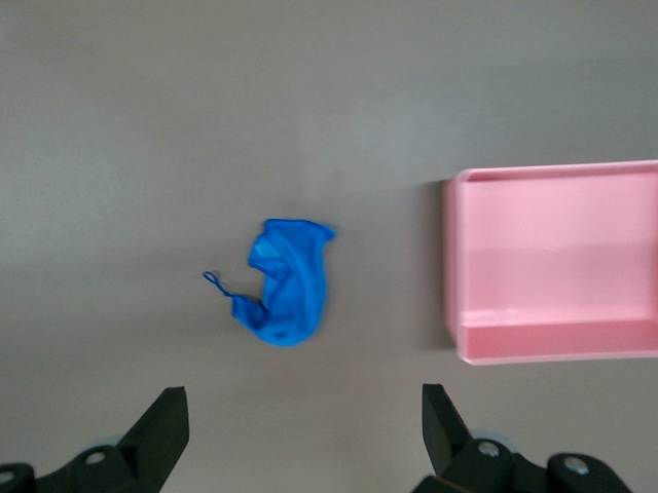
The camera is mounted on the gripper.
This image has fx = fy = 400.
### Tell me how far the end effector's fingertips are from the blue cloth at [286, 252].
40.0 centimetres

